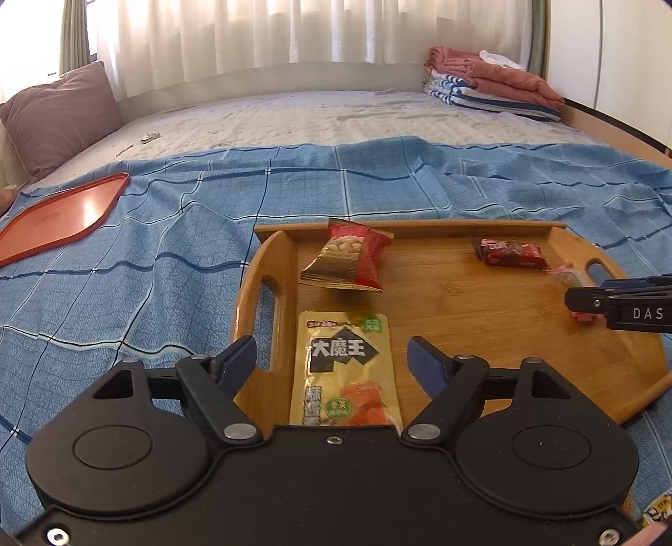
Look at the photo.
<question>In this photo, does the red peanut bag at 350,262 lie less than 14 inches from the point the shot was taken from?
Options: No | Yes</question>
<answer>Yes</answer>
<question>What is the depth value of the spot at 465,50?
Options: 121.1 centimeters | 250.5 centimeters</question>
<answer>121.1 centimeters</answer>
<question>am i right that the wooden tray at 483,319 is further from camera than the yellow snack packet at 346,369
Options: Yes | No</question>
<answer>Yes</answer>
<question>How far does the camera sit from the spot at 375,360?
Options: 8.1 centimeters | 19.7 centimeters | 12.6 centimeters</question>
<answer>19.7 centimeters</answer>
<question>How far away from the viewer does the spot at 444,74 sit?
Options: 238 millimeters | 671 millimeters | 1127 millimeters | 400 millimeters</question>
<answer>1127 millimeters</answer>
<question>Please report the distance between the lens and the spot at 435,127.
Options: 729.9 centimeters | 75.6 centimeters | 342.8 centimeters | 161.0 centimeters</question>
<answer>75.6 centimeters</answer>
